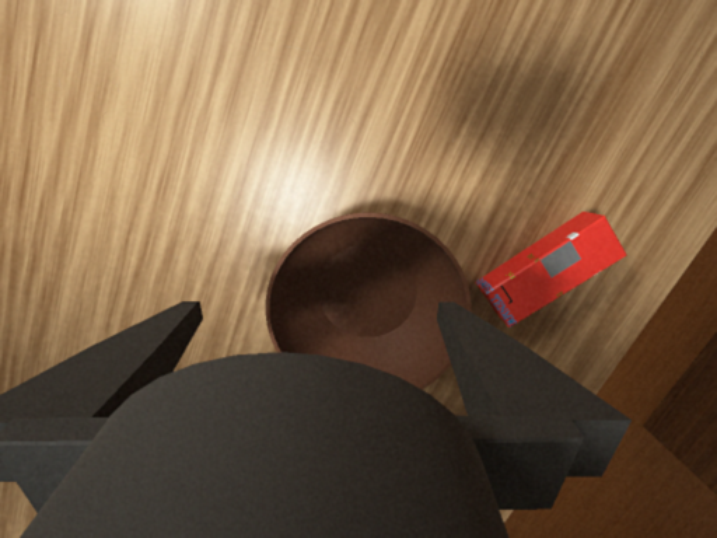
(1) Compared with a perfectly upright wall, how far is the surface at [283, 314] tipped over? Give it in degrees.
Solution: 23°.
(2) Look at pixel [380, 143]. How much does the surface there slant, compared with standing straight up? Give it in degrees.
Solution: 90°.
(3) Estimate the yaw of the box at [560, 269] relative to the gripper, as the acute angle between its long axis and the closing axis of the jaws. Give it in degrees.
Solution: 38°.
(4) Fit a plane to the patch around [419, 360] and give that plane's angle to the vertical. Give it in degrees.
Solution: 27°.
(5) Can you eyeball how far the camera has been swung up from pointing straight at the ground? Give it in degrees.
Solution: 16°.
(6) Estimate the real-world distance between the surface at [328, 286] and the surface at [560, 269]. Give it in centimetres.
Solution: 12cm.
